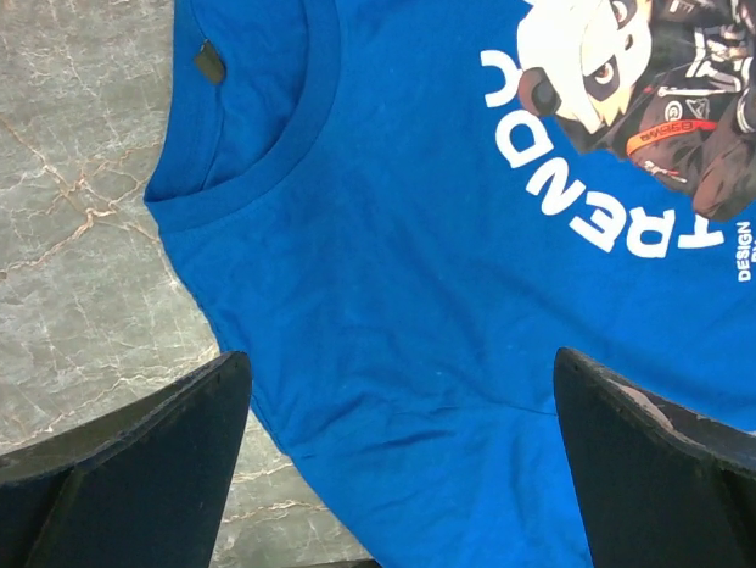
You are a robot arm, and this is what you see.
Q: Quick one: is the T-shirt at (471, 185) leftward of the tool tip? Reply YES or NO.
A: NO
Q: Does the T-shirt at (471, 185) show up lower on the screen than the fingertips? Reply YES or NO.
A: NO.
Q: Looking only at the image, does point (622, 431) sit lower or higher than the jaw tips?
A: Lower.
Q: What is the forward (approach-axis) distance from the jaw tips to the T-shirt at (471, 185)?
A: 15 centimeters.
